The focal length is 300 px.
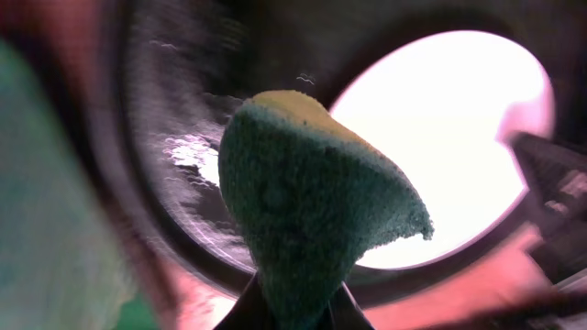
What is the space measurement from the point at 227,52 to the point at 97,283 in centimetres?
19.7

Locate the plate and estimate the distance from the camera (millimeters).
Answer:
(459, 137), 232 millimeters

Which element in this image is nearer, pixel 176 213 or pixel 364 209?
pixel 364 209

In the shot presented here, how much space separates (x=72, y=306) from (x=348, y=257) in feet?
0.845

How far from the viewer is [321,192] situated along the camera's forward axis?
0.065 m

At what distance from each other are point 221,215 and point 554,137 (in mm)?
287

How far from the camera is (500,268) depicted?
0.342m

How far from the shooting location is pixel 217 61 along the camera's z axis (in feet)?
0.548

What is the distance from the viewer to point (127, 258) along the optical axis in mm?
217

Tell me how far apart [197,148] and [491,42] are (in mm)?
207

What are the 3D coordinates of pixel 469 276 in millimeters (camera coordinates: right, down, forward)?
(198, 126, 336)

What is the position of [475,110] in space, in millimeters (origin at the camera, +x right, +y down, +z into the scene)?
(136, -41, 223)

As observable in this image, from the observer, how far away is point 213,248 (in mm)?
231

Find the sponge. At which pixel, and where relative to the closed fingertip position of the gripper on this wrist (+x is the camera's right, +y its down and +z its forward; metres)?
(312, 202), offset (0.005, -0.026, -0.030)

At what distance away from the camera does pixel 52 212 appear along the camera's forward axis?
0.187 metres

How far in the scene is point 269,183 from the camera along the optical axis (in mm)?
68

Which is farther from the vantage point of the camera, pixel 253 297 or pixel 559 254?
pixel 559 254

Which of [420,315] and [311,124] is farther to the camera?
[420,315]

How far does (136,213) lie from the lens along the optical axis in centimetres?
20.0
